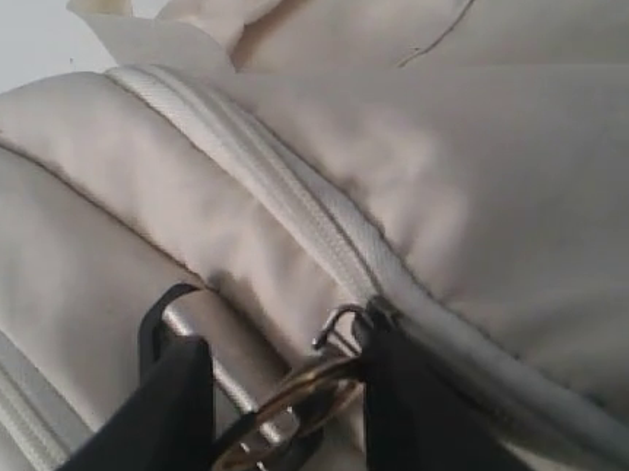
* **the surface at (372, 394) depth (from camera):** 10.5 centimetres.
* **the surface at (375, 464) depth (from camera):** 10.7 centimetres.
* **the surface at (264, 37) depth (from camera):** 31.1 centimetres.
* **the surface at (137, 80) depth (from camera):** 19.1 centimetres.
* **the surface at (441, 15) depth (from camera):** 28.7 centimetres.
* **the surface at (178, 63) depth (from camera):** 28.1 centimetres.
